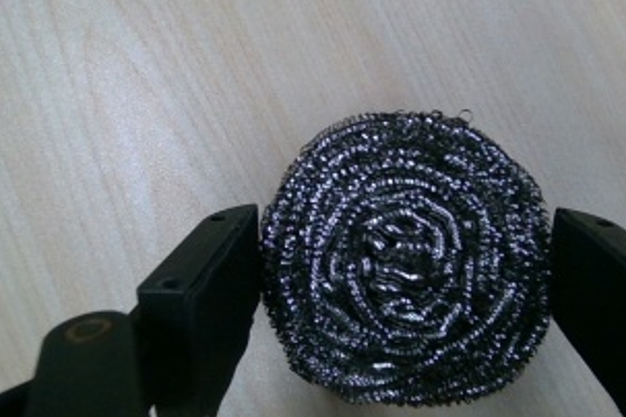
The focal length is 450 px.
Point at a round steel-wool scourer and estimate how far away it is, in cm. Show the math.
Position in the image: (405, 217)
Edges: (405, 114), (405, 403)
Span in pixels = 403 − 114 = 289 px
Physical span ≈ 5.5 cm
Depth = focal length × physical span / span in pixels = 450 × 5.5 / 289 = 8.6 cm
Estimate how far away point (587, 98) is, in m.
0.121
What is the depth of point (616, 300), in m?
0.069
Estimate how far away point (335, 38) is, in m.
0.120
